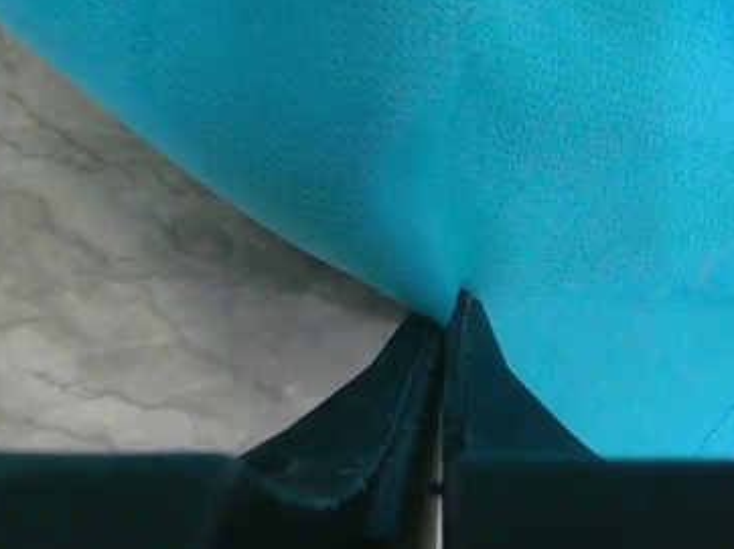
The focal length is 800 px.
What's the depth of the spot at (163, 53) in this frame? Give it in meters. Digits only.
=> 0.095
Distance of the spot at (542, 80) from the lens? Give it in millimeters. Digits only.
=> 115
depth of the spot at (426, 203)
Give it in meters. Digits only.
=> 0.122
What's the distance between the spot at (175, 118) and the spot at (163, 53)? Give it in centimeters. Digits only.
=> 0.9
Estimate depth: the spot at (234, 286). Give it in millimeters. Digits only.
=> 129
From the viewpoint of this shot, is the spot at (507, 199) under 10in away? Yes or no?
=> Yes
